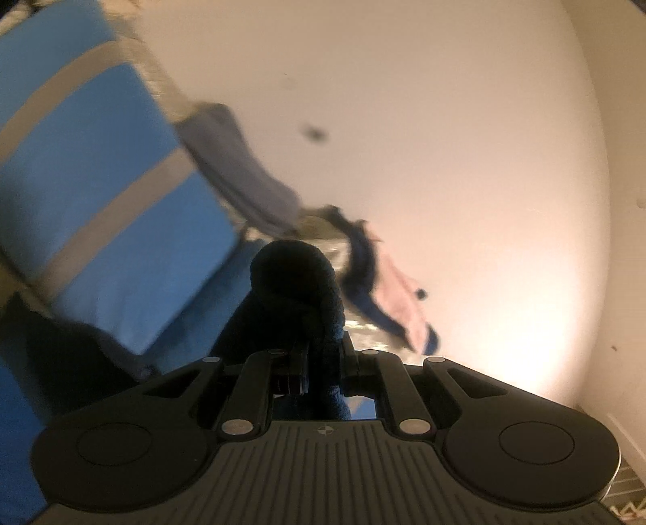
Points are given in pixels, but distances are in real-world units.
<question>need distance the spot at (376, 363) to the spot at (429, 90)
Answer in a sentence.</question>
<answer>Between the spot at (376, 363) and the spot at (429, 90), the distance is 85.2 centimeters.</answer>
<question>need distance the spot at (188, 215) to the spot at (472, 354)
Answer in a sentence.</question>
<answer>Between the spot at (188, 215) and the spot at (472, 354), the distance is 121.2 centimeters.</answer>
<question>need distance the spot at (278, 141) to the spot at (442, 160)
Answer in a sentence.</question>
<answer>Between the spot at (278, 141) and the spot at (442, 160), the distance is 47.0 centimeters.</answer>
<question>Compute the depth of the spot at (376, 363) in camera coordinates. Answer in a sentence.</question>
<answer>From the lens, the spot at (376, 363) is about 9.4 centimeters away.</answer>
<question>Determine whether the spot at (278, 141) is positioned farther from the camera than the spot at (442, 160). True or false?</question>
<answer>false</answer>
